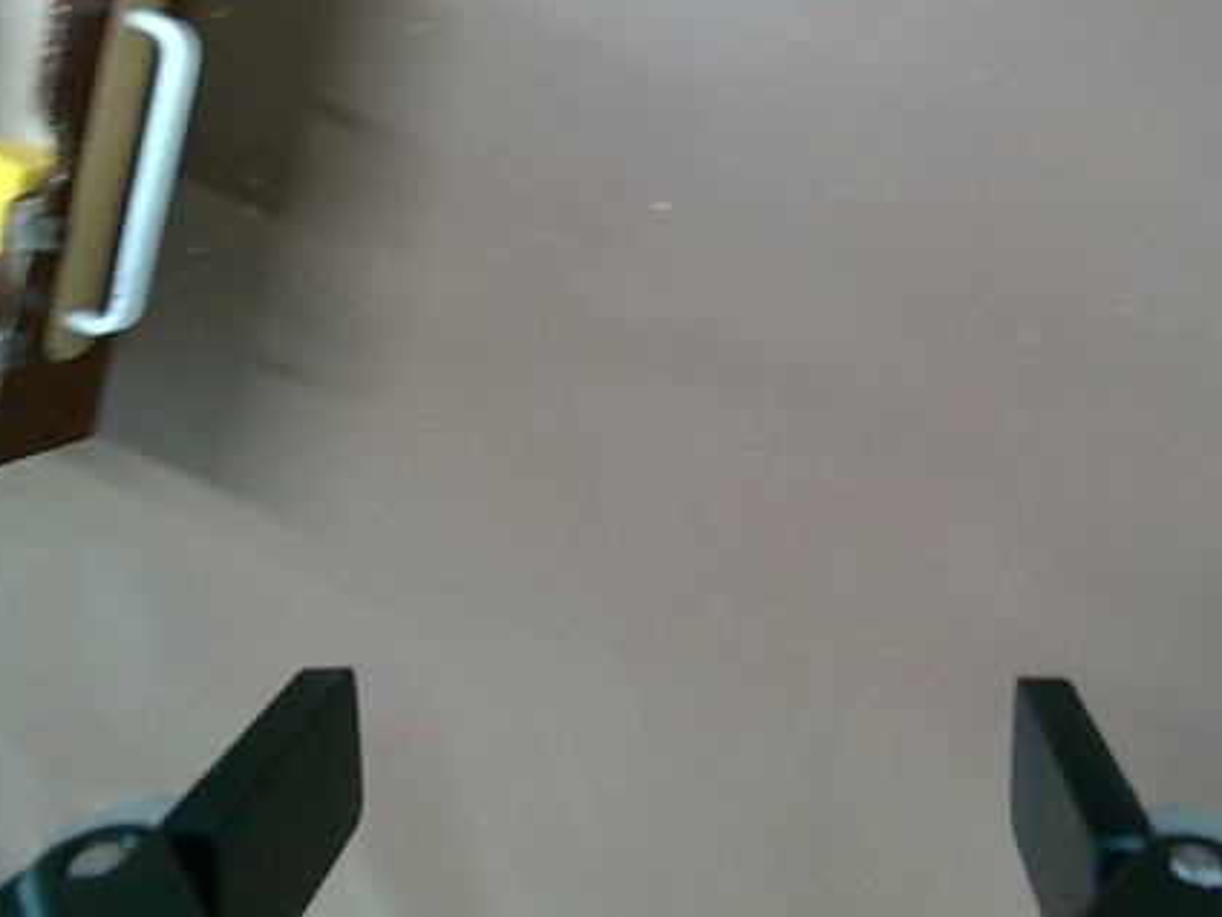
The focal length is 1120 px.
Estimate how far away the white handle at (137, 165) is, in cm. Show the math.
Physical size ≈ 16.7 cm
Edge pixels: (103, 336), (168, 16)
Size in pixels = √((168 − 103)² + (336 − 16)²) = 327 px
Distance = focal length × physical size ÷ size in pixels = 1120 × 16.7 ÷ 327 = 57.2 cm
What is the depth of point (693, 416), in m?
0.661
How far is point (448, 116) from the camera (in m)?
0.678
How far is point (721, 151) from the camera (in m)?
0.640
